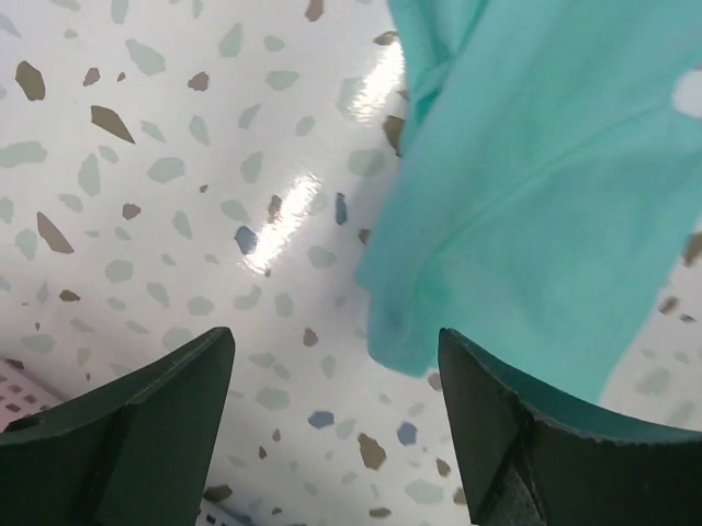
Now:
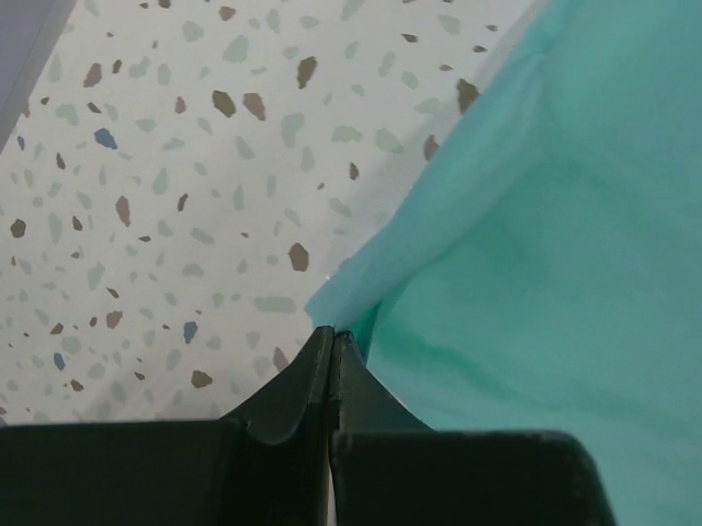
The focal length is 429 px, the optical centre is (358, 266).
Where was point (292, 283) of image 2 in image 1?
[32, 119]
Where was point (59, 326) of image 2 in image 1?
out of view
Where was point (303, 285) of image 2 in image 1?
[46, 119]
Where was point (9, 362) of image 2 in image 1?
out of view
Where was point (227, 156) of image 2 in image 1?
out of view
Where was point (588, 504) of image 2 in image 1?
on the gripper
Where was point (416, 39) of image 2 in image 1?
out of view
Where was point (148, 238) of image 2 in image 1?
out of view
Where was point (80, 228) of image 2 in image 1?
out of view
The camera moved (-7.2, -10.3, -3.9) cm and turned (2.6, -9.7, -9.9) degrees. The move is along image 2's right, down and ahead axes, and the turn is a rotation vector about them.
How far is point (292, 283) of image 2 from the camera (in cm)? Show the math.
Same point in image 1: (32, 119)
Lens distortion: small
Corrected for the turn = (32, 119) rotated by (-2.6, 9.7, 9.9) degrees = (162, 112)
Parallax in y = 112 - 283 = -171 px
Pixels from centre = 112 - 266 = -154 px
Depth = (focal length * move down - pixels from centre * move ahead) / parallax = (429 * (-10.3) - (-154) * (-3.9)) / (-171) = (-4418.7 - 600.6) / (-171) = -5019.3 / (-171) = 29.4 cm
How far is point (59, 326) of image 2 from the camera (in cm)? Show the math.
Same point in image 1: out of view, so can't triangulate
Depth by eye ~ 36.2 cm
